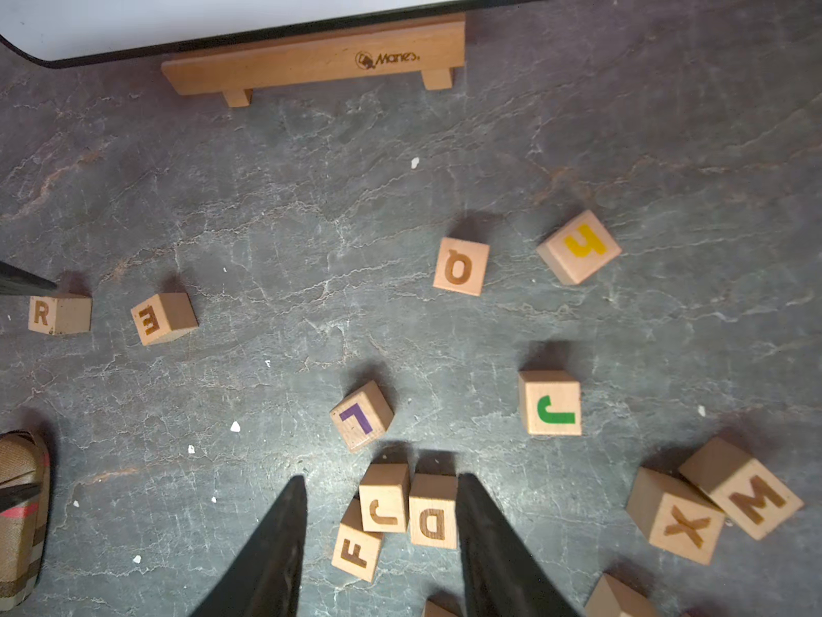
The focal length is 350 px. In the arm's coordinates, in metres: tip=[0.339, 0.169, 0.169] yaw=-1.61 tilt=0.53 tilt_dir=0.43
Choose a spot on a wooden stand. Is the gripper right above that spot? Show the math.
Wooden stand: at (423, 43)
Spot straight below the gripper: (436, 380)
Gap right in the picture ≈ -0.002 m
Gap up in the picture ≈ 0.182 m
Picture right, in the arm's axes = (cos(yaw), sin(yaw)) = (cos(-1.61), sin(-1.61)) = (-0.039, -0.999)
Picture up, in the arm's axes = (-sin(yaw), cos(yaw)) = (0.999, -0.039)
Move = gap right × picture right + gap up × picture up = -0.002 × (-0.039, -0.999) + 0.182 × (0.999, -0.039) = (0.182, -0.005) m
Goal = tip + move = (0.339, 0.169) + (0.182, -0.005) = (0.521, 0.164) m
Length of the move = √(0.182² + (-0.005)²) = 0.182 m
Lined up (within 0.02 m)? 0.182 ≥ 0.02, so no
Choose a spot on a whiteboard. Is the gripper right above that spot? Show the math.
Whiteboard: at (57, 31)
Spot straight below the gripper: (436, 380)
Gap right in the picture ≈ -0.244 m
Gap up in the picture ≈ 0.217 m
Picture right, in the arm's axes = (cos(yaw), sin(yaw)) = (cos(-1.61), sin(-1.61)) = (-0.039, -0.999)
Picture up, in the arm's axes = (-sin(yaw), cos(yaw)) = (0.999, -0.039)
Move = gap right × picture right + gap up × picture up = -0.244 × (-0.039, -0.999) + 0.217 × (0.999, -0.039) = (0.226, 0.235) m
Goal = tip + move = (0.339, 0.169) + (0.226, 0.235) = (0.565, 0.404) m
Length of the move = √(0.226² + 0.235²) = 0.326 m
Lined up (within 0.02 m)? 0.326 ≥ 0.02, so no
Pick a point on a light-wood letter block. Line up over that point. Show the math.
Light-wood letter block: at (725, 472)
Spot straight below the gripper: (436, 380)
Gap right in the picture ≈ 0.159 m
Gap up in the picture ≈ -0.034 m
Picture right, in the arm's axes = (cos(yaw), sin(yaw)) = (cos(-1.61), sin(-1.61)) = (-0.039, -0.999)
Picture up, in the arm's axes = (-sin(yaw), cos(yaw)) = (0.999, -0.039)
Move = gap right × picture right + gap up × picture up = 0.159 × (-0.039, -0.999) + (-0.034) × (0.999, -0.039) = (-0.040, -0.158) m
Goal = tip + move = (0.339, 0.169) + (-0.040, -0.158) = (0.299, 0.011) m
Length of the move = √((-0.040)² + (-0.158)²) = 0.163 m
Lined up already (within 0.02 m)? 0.163 ≥ 0.02, so no
